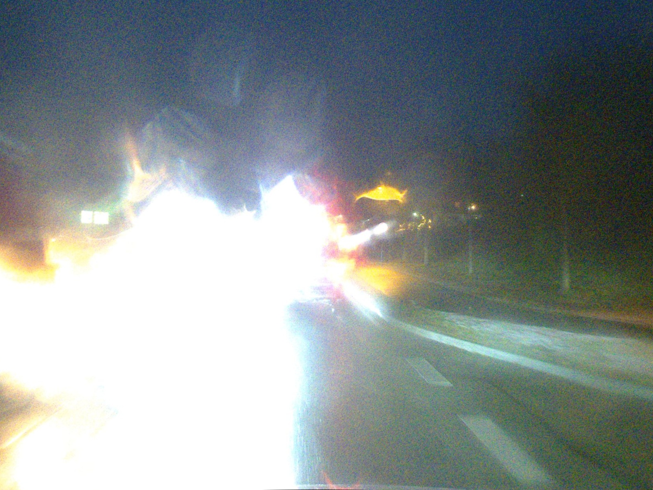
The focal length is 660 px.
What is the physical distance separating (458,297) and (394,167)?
1097 inches

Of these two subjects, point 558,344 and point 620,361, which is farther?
point 558,344

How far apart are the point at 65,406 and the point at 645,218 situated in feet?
76.3

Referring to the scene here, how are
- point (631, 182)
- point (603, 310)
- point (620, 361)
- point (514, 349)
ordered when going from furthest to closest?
point (631, 182)
point (603, 310)
point (514, 349)
point (620, 361)

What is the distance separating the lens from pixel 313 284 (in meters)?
12.9

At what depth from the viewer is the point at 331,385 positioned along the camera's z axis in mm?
7409

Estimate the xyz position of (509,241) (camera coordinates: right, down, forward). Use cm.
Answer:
(953, -16, 3438)

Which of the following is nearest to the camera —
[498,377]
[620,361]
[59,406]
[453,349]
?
[59,406]

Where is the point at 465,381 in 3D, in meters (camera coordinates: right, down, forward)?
(1.60, 1.49, 7.60)

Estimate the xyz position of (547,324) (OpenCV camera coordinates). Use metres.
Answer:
(3.74, 1.28, 11.23)

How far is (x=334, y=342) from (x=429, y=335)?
172cm

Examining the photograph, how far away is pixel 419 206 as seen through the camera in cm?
4477

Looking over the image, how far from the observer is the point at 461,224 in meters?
30.3

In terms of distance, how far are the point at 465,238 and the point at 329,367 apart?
75.1 ft

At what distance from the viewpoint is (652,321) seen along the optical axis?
1352 centimetres

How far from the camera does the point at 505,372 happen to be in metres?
8.15

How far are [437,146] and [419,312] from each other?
30.1 m

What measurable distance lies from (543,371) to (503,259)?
995 inches

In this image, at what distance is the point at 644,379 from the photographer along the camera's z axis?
7306mm

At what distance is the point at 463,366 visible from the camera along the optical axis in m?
8.49

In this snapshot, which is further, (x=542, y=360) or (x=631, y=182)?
(x=631, y=182)

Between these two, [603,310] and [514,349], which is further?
[603,310]

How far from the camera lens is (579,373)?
305 inches
